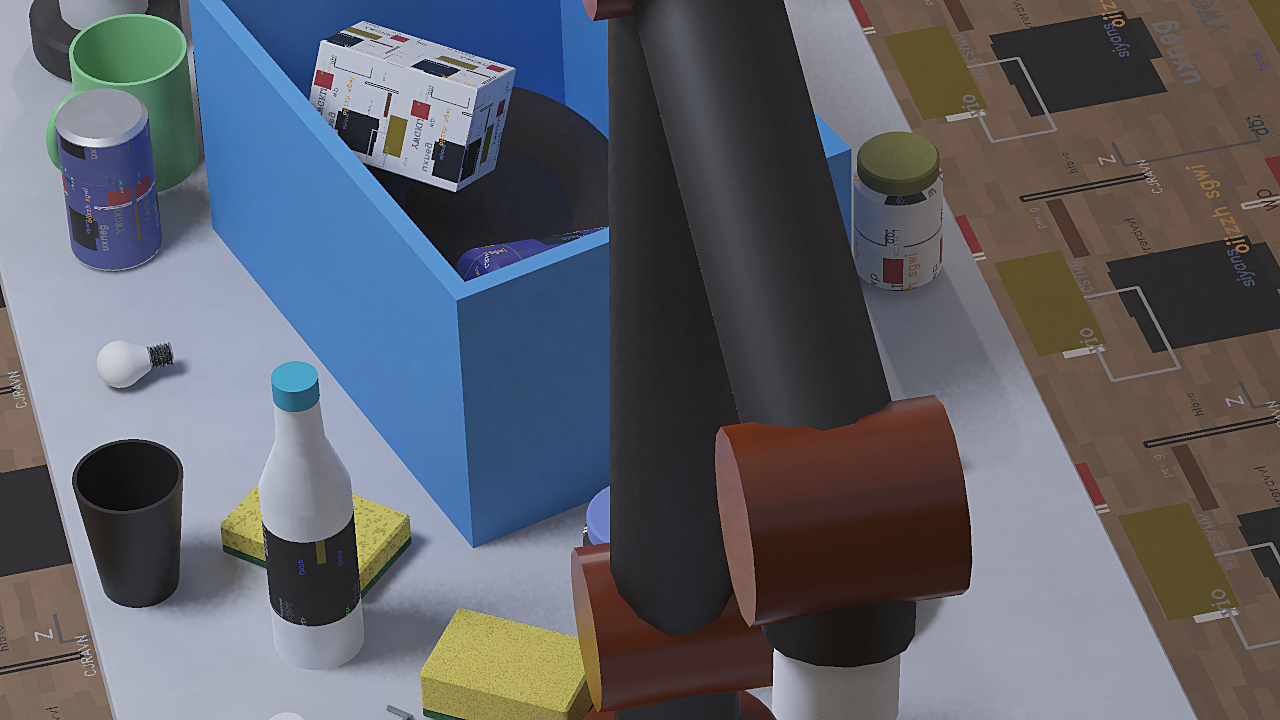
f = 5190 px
- estimated 3D distance, the sponge at (503,672) to the cup at (132,518): 0.27 m
- estimated 3D distance, the point at (919,574) to the jar at (898,211): 1.03 m
- estimated 3D distance, the can at (109,179) to the point at (370,471): 0.30 m
- estimated 3D distance, the point at (829,238) to the point at (655,304): 0.29 m
- estimated 3D distance, the point at (157,368) to the point at (981,553): 0.61 m
- the jar at (898,211) observed depth: 3.65 m
- the can at (109,179) z distance from camera: 3.68 m
